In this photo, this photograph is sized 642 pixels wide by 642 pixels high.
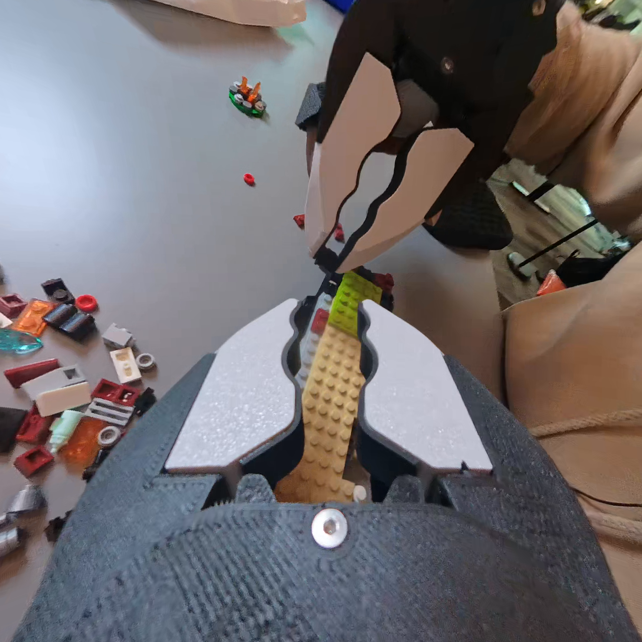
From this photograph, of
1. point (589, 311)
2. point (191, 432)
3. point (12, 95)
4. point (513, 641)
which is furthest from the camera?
point (589, 311)

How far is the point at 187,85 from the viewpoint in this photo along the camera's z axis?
25.2cm

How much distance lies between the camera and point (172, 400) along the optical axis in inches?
3.10

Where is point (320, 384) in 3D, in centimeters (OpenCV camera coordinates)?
(0.0, 3.6, 16.7)

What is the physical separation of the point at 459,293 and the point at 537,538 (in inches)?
11.17

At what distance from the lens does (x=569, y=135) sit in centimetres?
27.2

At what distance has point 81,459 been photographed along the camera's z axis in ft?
0.404

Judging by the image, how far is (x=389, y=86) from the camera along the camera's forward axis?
13.4 centimetres

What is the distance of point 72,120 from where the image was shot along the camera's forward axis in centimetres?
19.0

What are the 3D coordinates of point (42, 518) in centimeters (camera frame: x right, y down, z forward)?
(-10.3, 7.3, 11.4)

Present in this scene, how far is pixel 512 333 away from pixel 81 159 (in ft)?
1.181

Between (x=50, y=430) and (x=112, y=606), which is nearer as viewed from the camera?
(x=112, y=606)

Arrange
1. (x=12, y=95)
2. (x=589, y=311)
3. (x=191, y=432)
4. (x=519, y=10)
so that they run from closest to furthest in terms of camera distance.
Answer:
(x=191, y=432) < (x=519, y=10) < (x=12, y=95) < (x=589, y=311)

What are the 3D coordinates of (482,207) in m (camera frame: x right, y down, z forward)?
(0.210, -0.146, 0.380)

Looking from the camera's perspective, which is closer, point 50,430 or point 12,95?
point 50,430

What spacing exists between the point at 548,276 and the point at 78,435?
2824 millimetres

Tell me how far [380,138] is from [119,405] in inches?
6.74

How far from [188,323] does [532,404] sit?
0.826ft

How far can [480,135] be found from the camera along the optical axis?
0.144 meters

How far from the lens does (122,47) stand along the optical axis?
9.32 inches

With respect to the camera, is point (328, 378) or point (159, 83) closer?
point (328, 378)

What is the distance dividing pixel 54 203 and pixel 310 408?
174 mm

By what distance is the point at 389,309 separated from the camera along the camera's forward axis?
0.214m
